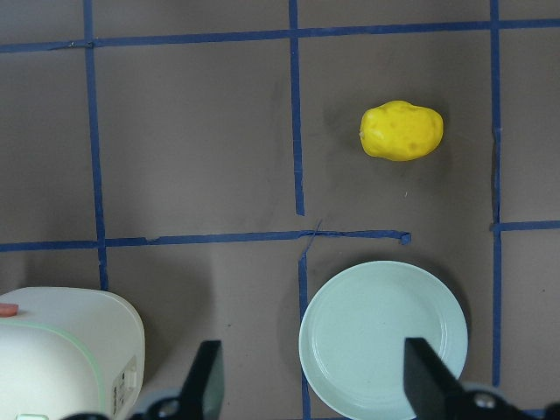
- From this vantage point, how far off is the spot at (80, 240)? In cm, please. Tell me briefly.
- It's about 49.5 centimetres away.
- Depth reading at the spot at (341, 255)? In cm, please. Tell me briefly.
- Roughly 49.4 centimetres from the viewpoint.
- Is the spot at (548, 112) in excess of 80 centimetres from the lens?
- No.
